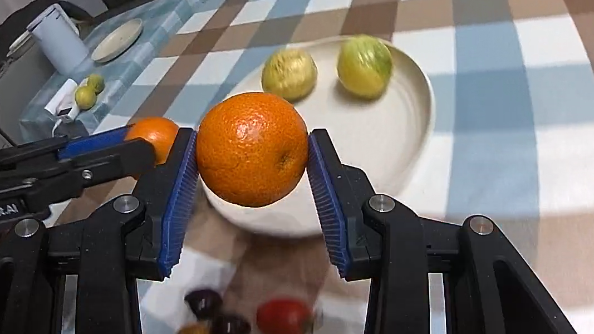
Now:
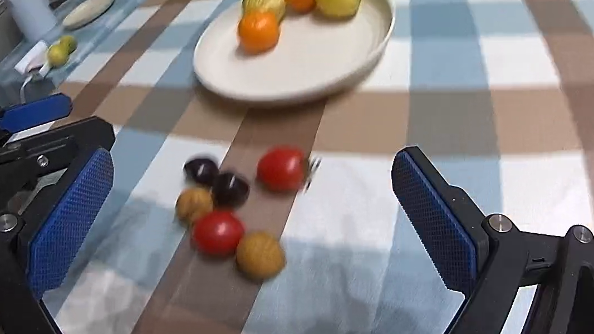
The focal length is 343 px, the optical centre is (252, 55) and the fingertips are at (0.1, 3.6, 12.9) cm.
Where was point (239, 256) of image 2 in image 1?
out of view
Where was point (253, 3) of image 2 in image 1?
[272, 77]
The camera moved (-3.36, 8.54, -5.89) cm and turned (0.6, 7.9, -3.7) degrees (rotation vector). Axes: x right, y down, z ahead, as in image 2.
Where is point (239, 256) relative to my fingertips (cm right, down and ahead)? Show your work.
Match in image 1: out of view, so can't triangulate
Estimated depth: about 17.3 cm
Right of the camera: about -0.7 cm
Down from the camera: about 11.6 cm
Offset = (right, down, depth) - fingertips = (-0.7, 11.6, 17.3) - (0.1, 3.6, 12.9) = (-0.8, 8.0, 4.4) cm
Would closing now pinch that exact spot? no
